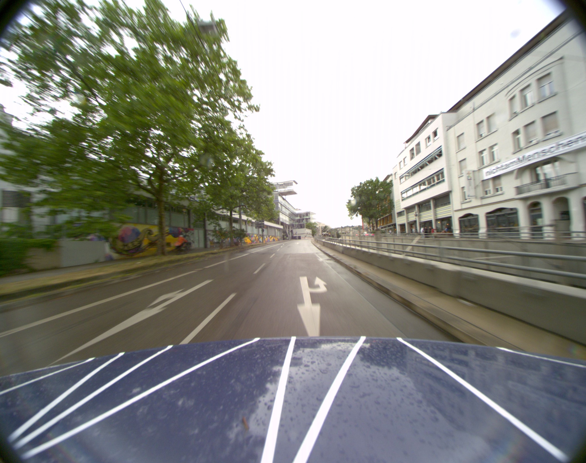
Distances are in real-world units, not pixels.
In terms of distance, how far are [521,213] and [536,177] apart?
11.5 feet

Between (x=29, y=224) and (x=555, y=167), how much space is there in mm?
39249

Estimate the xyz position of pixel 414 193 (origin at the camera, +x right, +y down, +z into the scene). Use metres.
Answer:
(22.65, -7.64, 38.76)

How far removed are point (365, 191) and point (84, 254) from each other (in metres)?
61.7

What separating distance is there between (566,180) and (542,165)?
3061 millimetres

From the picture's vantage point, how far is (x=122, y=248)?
16.9 m

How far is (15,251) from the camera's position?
1137 centimetres

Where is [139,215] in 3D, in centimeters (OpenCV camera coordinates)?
(-1411, -166, 1875)

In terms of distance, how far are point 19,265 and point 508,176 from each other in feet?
130

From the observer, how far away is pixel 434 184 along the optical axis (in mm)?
32407

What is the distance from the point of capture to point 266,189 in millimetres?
21291

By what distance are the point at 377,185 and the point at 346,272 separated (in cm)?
5850

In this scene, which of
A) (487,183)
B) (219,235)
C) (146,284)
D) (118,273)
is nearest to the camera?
(146,284)

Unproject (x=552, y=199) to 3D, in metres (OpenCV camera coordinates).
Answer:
(22.33, -2.98, 17.77)

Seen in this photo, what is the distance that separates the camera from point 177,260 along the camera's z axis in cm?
1259

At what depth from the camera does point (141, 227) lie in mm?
18660

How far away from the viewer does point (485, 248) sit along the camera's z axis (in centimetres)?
1225

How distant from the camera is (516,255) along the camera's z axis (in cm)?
1052

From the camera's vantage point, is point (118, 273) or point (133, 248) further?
point (133, 248)

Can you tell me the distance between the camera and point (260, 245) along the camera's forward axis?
30.6 m

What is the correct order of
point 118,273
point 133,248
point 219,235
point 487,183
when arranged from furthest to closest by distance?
point 487,183
point 219,235
point 133,248
point 118,273

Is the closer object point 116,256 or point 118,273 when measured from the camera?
point 118,273

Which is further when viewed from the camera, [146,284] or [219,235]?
[219,235]
